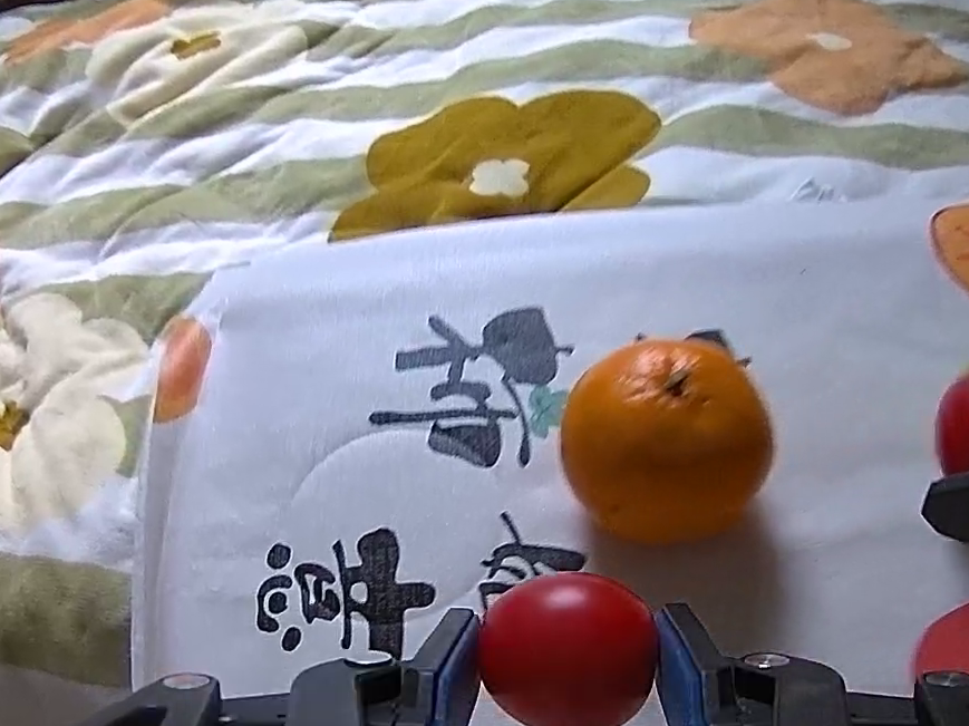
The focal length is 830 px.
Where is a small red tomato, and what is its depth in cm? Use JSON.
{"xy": [569, 651], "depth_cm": 13.3}
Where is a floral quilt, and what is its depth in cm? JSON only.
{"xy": [251, 114], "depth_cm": 75.7}
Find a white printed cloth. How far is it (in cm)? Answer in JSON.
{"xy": [808, 292], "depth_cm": 31.0}
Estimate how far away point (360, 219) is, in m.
0.654
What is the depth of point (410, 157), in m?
0.690
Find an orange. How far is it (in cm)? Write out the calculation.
Position in the image: (666, 437)
Endpoints: (559, 444), (774, 439)
Apparent span = sqrt((774 - 559)^2 + (444 - 439)^2) = 215 px
Actual span ≈ 6.0 cm
Depth = focal length * actual span / apparent span = 830 * 6.0 / 215 = 23.2 cm
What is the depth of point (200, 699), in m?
0.093
